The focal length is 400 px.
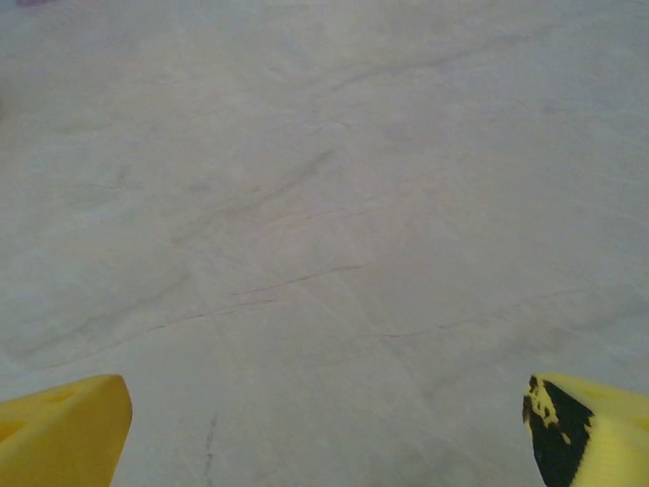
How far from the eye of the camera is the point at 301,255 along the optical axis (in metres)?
0.184

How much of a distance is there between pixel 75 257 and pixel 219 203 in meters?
0.082

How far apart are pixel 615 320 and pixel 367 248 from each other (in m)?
0.097

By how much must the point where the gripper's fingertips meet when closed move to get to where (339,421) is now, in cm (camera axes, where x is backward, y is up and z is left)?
(-5.3, -3.0, -0.6)

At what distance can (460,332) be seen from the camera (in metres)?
0.154

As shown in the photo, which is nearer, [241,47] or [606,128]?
[606,128]

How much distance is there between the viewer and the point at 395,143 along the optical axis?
0.677ft

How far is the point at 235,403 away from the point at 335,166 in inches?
4.78

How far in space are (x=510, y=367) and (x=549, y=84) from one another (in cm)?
15.2

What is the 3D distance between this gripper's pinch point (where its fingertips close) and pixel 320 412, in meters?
0.062

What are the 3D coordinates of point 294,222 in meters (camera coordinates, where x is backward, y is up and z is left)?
(-0.194, 0.011, 0.012)

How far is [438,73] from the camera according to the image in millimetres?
227

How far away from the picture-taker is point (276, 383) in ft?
0.516

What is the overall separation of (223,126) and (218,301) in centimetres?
11.4

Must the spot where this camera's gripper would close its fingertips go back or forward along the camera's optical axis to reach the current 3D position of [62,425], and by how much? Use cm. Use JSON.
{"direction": "back", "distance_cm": 2.2}

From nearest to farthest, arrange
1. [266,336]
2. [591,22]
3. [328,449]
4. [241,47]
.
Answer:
[328,449] → [266,336] → [591,22] → [241,47]

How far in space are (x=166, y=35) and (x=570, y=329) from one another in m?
0.325

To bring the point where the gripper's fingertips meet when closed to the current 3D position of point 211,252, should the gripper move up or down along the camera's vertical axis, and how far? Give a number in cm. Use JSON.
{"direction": "up", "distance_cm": 3.2}

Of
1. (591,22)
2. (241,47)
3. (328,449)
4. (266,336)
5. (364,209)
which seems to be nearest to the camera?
(328,449)

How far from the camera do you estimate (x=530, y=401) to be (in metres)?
0.091

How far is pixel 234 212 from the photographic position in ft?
0.668

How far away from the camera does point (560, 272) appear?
15.8cm

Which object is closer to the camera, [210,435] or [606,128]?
[210,435]

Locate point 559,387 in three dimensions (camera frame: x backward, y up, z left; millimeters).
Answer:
(-80, -29, -49)

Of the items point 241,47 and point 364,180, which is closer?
point 364,180

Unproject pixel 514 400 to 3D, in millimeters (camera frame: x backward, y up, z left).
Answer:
(-139, -54, -68)

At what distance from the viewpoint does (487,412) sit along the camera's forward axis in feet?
0.454
